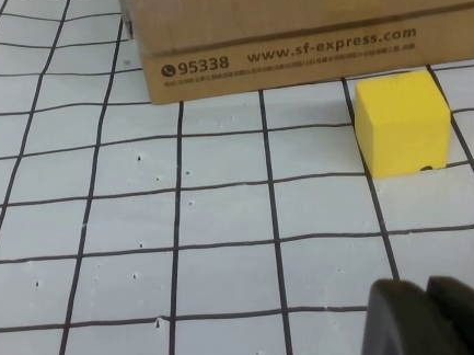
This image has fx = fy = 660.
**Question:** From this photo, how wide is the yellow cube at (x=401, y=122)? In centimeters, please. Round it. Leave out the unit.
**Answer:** 5

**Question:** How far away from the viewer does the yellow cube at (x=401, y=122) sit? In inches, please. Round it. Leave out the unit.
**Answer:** 12

